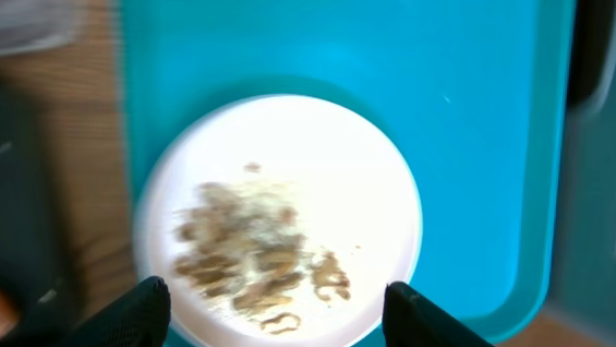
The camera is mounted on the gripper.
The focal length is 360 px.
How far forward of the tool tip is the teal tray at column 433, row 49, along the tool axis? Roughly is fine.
8 inches.
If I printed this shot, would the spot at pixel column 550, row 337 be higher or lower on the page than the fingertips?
Lower.
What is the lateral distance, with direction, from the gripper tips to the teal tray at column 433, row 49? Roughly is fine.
Right 4 inches.
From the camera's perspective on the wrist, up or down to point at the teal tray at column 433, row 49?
Up.
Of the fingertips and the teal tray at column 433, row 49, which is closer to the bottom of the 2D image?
The fingertips.
